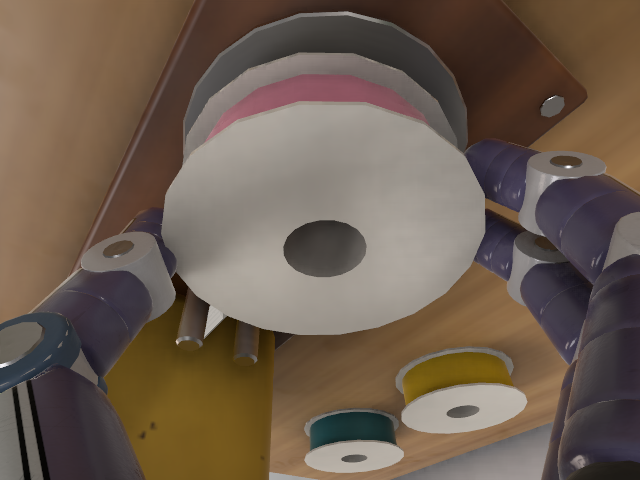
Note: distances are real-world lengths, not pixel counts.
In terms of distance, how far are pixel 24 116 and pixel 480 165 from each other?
0.16 meters

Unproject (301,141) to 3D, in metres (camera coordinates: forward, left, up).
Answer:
(0.092, 0.004, 0.022)

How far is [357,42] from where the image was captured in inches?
4.61

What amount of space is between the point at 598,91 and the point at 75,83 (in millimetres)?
189

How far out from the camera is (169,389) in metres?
0.17

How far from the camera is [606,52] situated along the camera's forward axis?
0.466ft

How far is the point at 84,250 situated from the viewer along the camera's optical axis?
0.594ft

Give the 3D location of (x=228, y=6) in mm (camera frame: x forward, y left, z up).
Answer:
(113, 25, 64)

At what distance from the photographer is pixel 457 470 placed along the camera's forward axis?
47.9 cm

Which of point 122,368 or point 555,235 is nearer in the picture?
point 555,235

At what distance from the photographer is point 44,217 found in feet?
0.61

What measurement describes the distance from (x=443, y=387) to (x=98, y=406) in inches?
9.95

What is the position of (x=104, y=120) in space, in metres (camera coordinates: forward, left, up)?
(0.153, 0.080, 0.045)

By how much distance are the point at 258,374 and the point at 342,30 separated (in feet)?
0.50

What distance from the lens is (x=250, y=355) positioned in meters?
0.17

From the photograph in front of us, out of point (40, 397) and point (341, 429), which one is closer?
point (40, 397)

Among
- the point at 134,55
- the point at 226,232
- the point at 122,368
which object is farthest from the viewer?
the point at 122,368

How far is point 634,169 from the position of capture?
180mm

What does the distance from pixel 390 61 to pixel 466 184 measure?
0.05 meters

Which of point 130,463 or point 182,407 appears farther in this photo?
point 182,407

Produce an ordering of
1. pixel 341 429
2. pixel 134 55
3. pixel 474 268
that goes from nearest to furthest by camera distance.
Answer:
pixel 134 55
pixel 474 268
pixel 341 429

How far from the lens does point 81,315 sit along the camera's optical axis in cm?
8.6

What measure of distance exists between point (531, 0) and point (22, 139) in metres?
0.19
